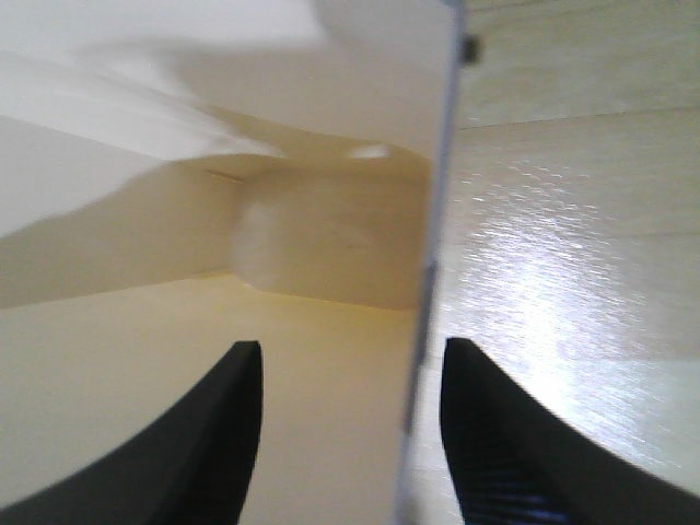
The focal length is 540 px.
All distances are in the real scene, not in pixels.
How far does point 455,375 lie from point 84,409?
0.24 metres

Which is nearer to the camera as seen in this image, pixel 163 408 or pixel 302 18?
pixel 302 18

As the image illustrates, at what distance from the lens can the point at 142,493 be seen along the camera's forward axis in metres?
0.06

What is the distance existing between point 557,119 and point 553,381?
0.27 metres

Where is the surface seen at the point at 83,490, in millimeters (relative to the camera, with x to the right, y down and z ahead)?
(-32, 30, 65)

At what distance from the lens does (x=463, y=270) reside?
0.56 metres

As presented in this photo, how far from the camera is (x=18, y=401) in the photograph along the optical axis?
0.873ft

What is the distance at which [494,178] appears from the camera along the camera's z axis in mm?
569

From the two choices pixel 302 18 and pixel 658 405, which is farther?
pixel 658 405

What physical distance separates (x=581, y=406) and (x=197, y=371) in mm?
393

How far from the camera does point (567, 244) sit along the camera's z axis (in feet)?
1.83

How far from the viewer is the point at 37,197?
350 mm

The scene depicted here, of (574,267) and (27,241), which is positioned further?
(574,267)

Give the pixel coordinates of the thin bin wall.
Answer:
(432, 273)

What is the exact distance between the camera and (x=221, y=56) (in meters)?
0.23

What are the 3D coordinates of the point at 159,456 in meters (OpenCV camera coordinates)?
(-0.026, 0.029, 0.074)

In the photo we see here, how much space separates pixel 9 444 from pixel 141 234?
20.9cm

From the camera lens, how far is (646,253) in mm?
537
